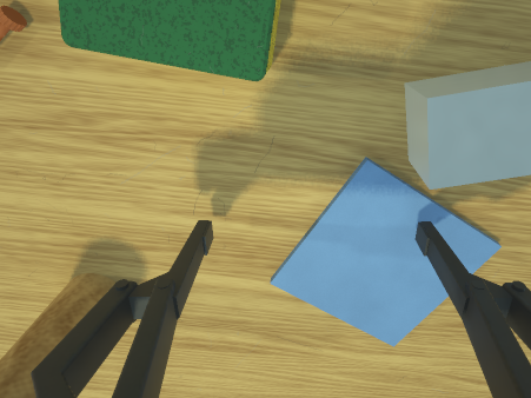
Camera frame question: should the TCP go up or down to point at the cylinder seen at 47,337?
In my own camera frame, to point at the cylinder seen at 47,337 I have to go down.
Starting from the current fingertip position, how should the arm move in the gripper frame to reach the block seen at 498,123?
Expressed in the hand's own frame, the displacement to the block seen at 498,123 is 6.7 cm to the right, 6.1 cm up and 2.2 cm back.
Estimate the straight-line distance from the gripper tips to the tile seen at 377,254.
Measured from the fingertips, the tile seen at 377,254 is 4.1 cm away.
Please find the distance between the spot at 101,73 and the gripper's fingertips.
The straight-line distance between the gripper tips and the spot at 101,73 is 12.2 cm.
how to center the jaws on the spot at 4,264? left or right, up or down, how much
The gripper is lined up with the spot at 4,264 once it moves 17.8 cm to the left and 3.3 cm down.
